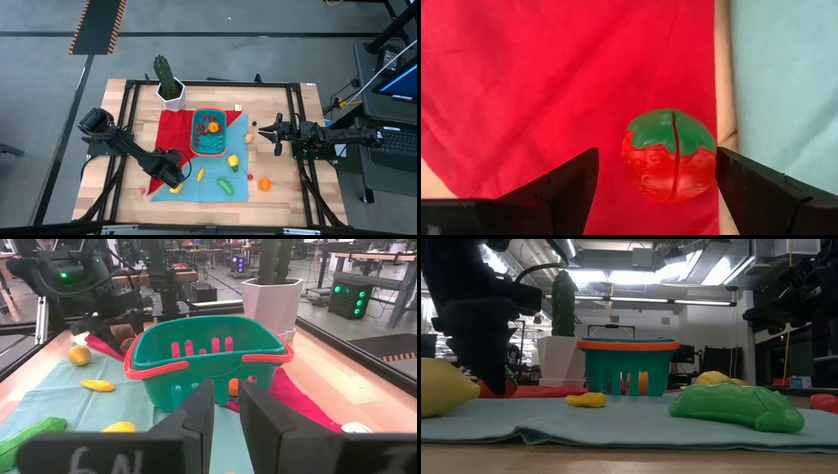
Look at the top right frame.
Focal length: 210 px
To grasp the red toy strawberry near [670, 156], the gripper must open about 4.0 centimeters.
